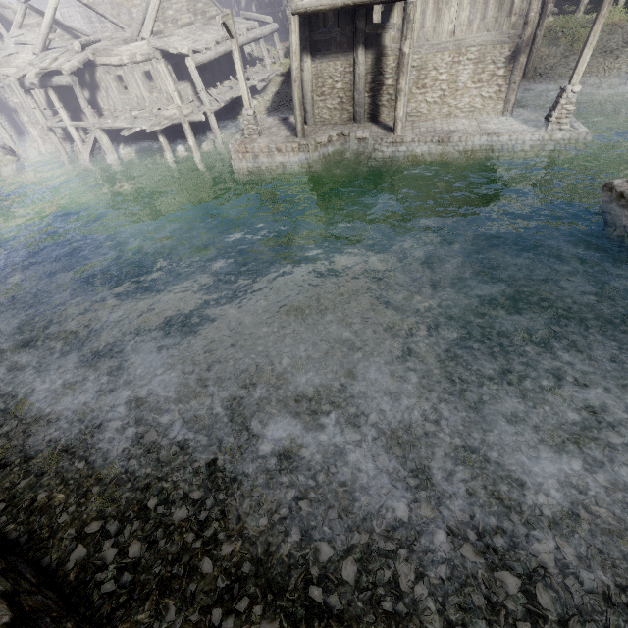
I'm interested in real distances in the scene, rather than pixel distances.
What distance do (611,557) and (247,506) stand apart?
5.14 m

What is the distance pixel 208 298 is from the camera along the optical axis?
1002cm

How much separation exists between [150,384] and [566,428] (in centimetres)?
874

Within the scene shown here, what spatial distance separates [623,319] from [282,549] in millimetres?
9039

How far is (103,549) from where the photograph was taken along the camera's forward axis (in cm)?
472

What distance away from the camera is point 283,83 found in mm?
23719

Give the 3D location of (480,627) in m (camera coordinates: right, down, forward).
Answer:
(2.00, 3.76, 3.77)

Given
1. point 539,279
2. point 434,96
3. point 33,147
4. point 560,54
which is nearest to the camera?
point 539,279

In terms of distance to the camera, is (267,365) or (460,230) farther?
(460,230)

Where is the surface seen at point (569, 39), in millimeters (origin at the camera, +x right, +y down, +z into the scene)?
(15276, -16391, 18766)

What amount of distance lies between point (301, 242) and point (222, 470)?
8.33m

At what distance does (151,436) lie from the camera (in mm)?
6324

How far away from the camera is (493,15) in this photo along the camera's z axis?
1293 centimetres

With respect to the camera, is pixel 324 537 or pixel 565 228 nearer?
pixel 324 537

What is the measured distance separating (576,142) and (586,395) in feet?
41.1

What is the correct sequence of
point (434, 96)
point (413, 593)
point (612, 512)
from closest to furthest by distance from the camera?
point (413, 593) < point (612, 512) < point (434, 96)

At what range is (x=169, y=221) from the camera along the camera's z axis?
14.5 metres

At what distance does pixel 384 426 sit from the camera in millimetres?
6066

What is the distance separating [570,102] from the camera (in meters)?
12.7

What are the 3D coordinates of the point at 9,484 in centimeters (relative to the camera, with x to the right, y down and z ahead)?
(-556, 311, 573)

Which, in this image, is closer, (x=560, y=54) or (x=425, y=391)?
(x=425, y=391)

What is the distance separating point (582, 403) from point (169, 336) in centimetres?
980

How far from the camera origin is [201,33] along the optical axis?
62.8ft
